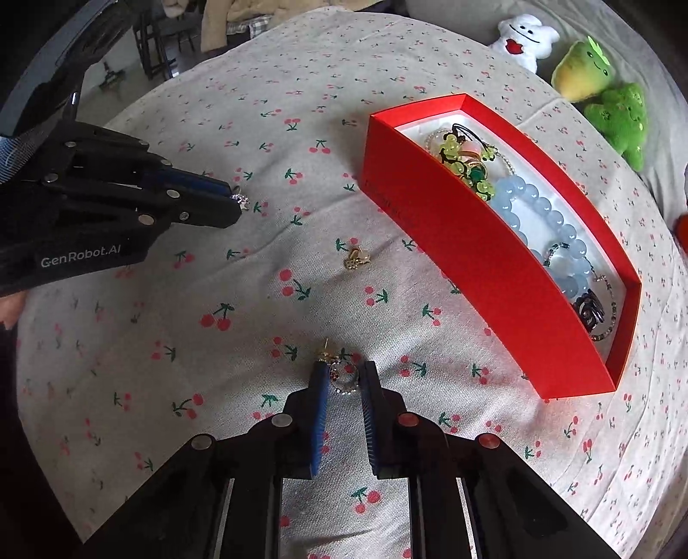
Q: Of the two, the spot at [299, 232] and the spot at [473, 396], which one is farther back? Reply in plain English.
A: For the spot at [299, 232] versus the spot at [473, 396], the deeper object is the spot at [299, 232].
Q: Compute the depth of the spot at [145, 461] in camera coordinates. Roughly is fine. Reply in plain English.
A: Measured from the camera, the spot at [145, 461] is 8 cm away.
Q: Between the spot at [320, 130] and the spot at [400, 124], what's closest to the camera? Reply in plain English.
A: From the camera's viewpoint, the closer of the spot at [320, 130] and the spot at [400, 124] is the spot at [400, 124].
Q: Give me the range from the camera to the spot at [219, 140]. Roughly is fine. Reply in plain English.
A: The spot at [219, 140] has a depth from the camera of 16 cm.
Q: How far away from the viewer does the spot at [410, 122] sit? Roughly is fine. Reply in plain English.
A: Relative to the camera, the spot at [410, 122] sits at a depth of 12 cm.
